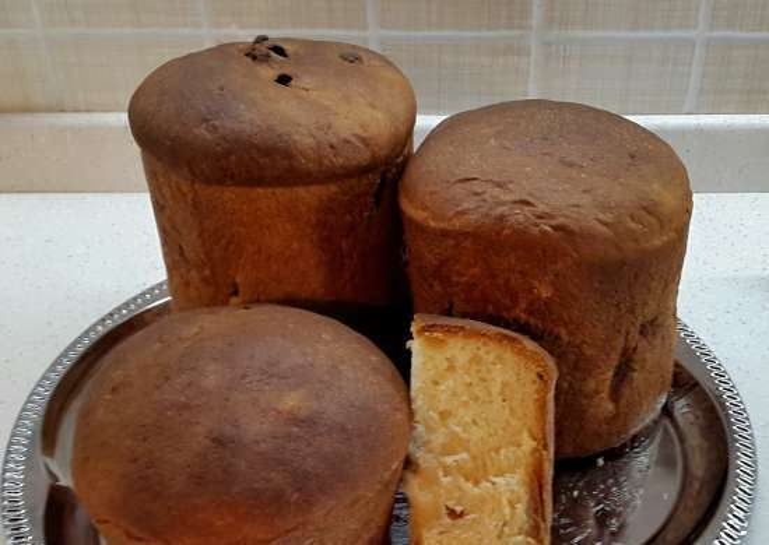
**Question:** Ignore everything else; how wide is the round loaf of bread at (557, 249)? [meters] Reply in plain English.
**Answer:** About 0.133 m, judging by the image.

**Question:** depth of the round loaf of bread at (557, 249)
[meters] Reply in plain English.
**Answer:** Approximately 0.650 m.

